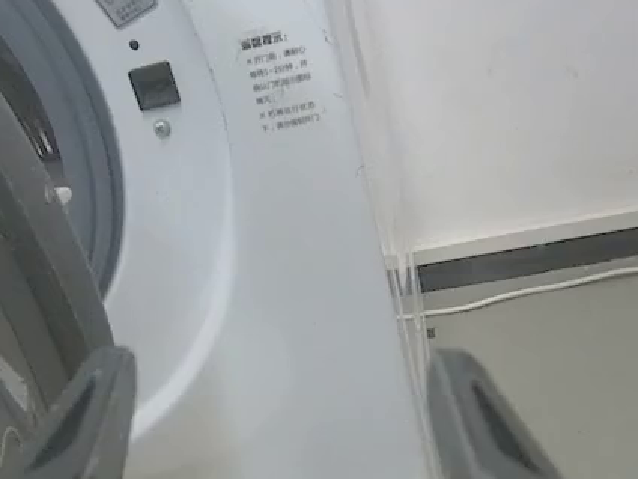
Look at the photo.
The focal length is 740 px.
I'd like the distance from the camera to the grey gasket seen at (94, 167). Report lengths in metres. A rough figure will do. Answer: 0.41 metres
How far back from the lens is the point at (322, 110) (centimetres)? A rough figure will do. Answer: 37 centimetres
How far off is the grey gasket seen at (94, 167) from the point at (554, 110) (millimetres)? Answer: 658 millimetres
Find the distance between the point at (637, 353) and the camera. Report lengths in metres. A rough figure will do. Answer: 0.84 metres
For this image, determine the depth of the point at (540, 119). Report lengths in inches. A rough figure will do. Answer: 36 inches
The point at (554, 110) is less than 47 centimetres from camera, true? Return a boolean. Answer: false
